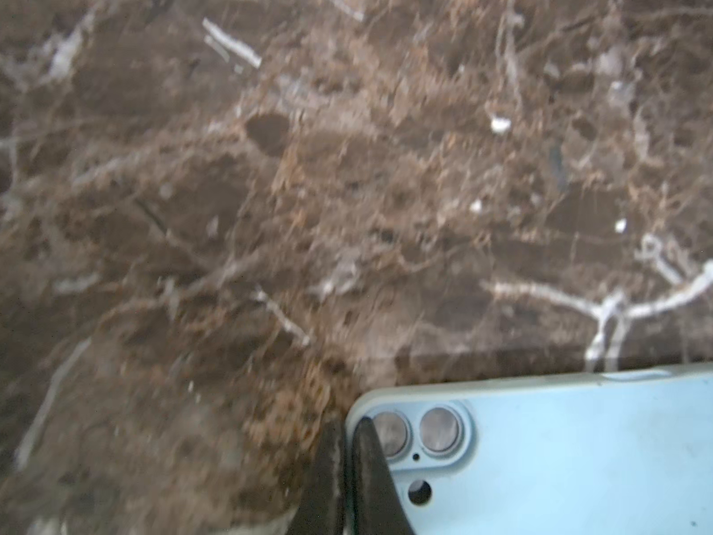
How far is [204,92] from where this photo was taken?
0.107m

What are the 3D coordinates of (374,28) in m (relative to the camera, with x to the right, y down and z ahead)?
(0.007, -0.085, 0.114)

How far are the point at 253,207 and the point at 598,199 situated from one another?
0.127 metres

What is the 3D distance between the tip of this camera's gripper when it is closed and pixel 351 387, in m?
0.015

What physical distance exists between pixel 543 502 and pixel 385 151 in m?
0.125

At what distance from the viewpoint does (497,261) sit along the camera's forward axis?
0.360 feet

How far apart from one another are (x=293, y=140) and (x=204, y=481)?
112 millimetres

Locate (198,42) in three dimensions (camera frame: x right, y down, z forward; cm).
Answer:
(-5.8, -7.8, 10.8)

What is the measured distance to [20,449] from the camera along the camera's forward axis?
3.62 inches

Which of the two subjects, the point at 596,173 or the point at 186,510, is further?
the point at 596,173

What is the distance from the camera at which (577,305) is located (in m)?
0.110

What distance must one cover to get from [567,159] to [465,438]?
102 millimetres

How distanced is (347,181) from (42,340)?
0.373ft

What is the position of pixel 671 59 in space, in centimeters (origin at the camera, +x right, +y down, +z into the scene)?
(12.4, -7.7, 12.2)

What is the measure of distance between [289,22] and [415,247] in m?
0.092

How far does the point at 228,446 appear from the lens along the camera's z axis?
9.7 centimetres

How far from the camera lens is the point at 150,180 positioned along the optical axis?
103mm

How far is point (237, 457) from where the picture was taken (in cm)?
9.7

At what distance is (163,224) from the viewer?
0.102m

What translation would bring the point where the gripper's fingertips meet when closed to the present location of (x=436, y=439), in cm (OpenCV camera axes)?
(3.1, 0.4, 0.9)

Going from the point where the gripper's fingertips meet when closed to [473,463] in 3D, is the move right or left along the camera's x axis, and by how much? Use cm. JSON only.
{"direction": "right", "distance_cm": 4.3}

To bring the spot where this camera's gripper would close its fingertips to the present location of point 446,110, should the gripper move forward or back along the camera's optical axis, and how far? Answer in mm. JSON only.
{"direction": "forward", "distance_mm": 19}

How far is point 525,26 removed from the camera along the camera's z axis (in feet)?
0.390
